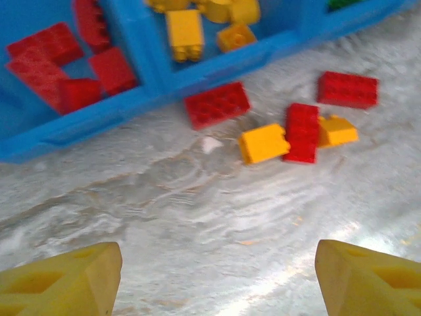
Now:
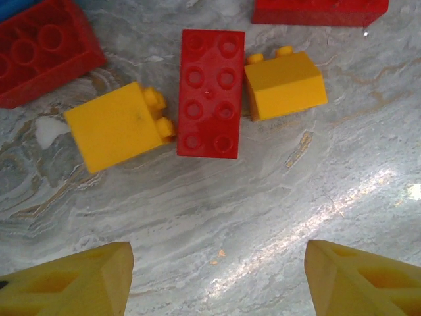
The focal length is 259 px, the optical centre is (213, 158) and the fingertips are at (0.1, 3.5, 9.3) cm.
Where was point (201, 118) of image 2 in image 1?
[301, 142]
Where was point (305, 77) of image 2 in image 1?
[349, 128]
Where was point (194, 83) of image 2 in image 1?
[298, 126]
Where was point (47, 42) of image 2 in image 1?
[230, 101]
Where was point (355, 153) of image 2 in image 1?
[365, 168]
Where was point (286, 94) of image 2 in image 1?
[342, 134]
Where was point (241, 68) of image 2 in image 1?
[317, 122]
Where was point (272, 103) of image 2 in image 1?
[335, 137]
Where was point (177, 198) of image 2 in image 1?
[277, 186]
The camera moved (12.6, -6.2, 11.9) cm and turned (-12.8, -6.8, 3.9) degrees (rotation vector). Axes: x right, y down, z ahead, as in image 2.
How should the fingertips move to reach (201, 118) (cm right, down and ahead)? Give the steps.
Match in image 1: (301, 142)
Lens distortion: small
Corrected for the turn = (301, 142) rotated by (12.8, 6.8, -3.9) degrees = (338, 72)
Disparity in x = 338 − 201 = 137 px
Pixels from centre = 338 − 213 = 125 px
Depth = (focal length × move right − pixels from centre × move ahead) / disparity = (259 × 12.6 − 125 × 11.9) / 137 = (3263.4 − 1487.5) / 137 = 1775.9 / 137 = 13.0 cm
Right of the camera = (x − centre x) × depth / focal length = (201 − 213) × 13.0 / 259 = -0.6 cm
Down from the camera = (y − centre y) × depth / focal length = (118 − 158) × 13.0 / 259 = -2.0 cm
Offset = (right, down, depth) − fingertips = (-0.6, -2.0, 13.0) − (0.1, 3.5, 9.3) = (-0.7, -5.5, 3.7) cm
Would closing now pinch that exact spot? no
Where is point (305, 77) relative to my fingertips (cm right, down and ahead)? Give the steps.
Match in image 1: (349, 128)
Lens distortion: small
Corrected for the turn = (349, 128) rotated by (12.8, 6.8, -3.9) degrees = (396, 50)
Disparity in x = 396 − 305 = 91 px
Pixels from centre = 396 − 213 = 183 px
Depth = (focal length × move right − pixels from centre × move ahead) / disparity = (259 × 12.6 − 183 × 11.9) / 91 = (3263.4 − 2177.7) / 91 = 1085.7 / 91 = 11.9 cm
Right of the camera = (x − centre x) × depth / focal length = (305 − 213) × 11.9 / 259 = 4.2 cm
Down from the camera = (y − centre y) × depth / focal length = (77 − 158) × 11.9 / 259 = -3.7 cm
Offset = (right, down, depth) − fingertips = (4.2, -3.7, 11.9) − (0.1, 3.5, 9.3) = (4.1, -7.2, 2.6) cm
Would closing now pinch that exact spot? no
